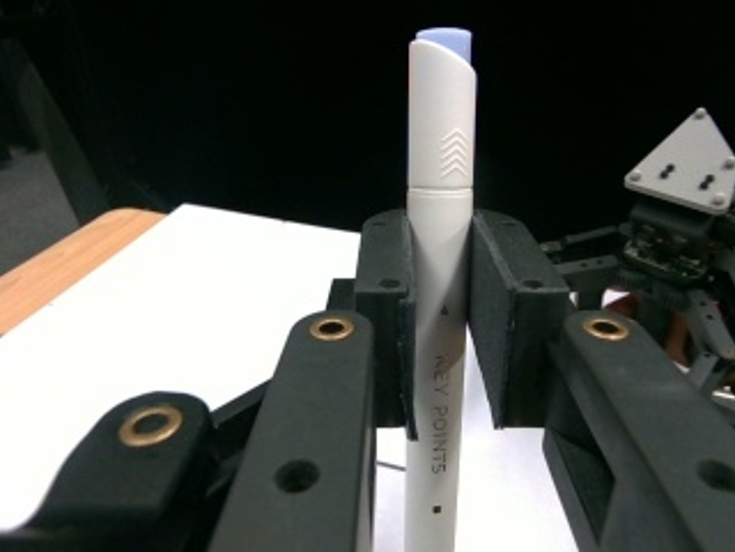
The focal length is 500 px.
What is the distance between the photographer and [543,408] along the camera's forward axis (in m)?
0.085

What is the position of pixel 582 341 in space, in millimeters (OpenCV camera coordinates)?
(32, 10, 72)

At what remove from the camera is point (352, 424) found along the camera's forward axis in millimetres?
58

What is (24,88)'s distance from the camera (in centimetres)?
133.8

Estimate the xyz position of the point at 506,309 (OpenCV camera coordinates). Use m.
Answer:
(0.023, 0.006, 0.081)

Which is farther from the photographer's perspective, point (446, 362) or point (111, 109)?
point (111, 109)

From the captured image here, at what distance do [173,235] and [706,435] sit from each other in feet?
1.812

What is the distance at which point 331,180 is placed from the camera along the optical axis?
99.2 cm

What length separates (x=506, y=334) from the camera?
3.24 inches

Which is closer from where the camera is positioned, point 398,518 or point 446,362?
point 446,362

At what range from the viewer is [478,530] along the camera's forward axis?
279 millimetres

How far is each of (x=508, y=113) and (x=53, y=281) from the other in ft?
2.136

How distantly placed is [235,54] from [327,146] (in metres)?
0.247

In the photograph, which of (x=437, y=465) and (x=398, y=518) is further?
(x=398, y=518)

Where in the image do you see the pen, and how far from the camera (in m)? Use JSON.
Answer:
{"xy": [437, 286], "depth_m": 0.110}

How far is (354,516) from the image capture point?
0.047m

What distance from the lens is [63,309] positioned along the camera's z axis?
1.443 ft

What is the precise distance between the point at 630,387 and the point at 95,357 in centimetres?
41.2
